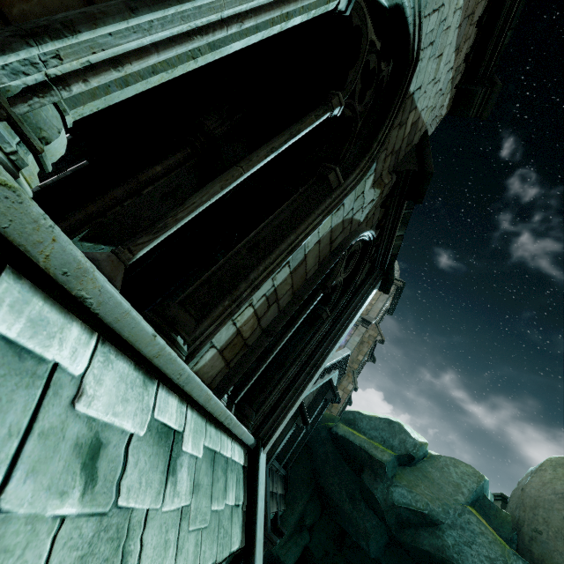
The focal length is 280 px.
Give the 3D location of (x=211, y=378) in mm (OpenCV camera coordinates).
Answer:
(-798, 1099, 3213)

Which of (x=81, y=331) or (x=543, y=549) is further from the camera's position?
(x=543, y=549)

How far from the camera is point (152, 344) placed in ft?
6.15

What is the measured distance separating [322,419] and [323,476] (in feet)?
11.1

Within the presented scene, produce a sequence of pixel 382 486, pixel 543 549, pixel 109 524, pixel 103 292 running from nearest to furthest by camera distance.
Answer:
pixel 103 292 < pixel 109 524 < pixel 543 549 < pixel 382 486

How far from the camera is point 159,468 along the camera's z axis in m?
2.11

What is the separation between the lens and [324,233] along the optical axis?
3.99m

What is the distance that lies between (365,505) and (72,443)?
15229 millimetres

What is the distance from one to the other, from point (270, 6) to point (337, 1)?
0.97 metres

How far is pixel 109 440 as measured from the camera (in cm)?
162

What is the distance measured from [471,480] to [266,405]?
11893 mm

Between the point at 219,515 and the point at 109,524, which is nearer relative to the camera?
the point at 109,524

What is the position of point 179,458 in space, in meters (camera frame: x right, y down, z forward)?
(-0.89, 1.54, 2.46)

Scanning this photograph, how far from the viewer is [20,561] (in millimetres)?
1076

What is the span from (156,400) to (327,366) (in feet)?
33.0

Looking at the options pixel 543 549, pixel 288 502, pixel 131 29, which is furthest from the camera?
pixel 288 502

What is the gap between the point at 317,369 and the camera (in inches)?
244

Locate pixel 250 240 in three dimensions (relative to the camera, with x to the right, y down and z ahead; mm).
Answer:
(-321, -430, 2896)

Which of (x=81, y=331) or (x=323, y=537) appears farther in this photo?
(x=323, y=537)

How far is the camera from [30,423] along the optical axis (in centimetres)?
116

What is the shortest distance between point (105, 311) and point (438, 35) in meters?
5.58

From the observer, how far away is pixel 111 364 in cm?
167

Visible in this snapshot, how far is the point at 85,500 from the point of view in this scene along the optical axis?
4.58 ft
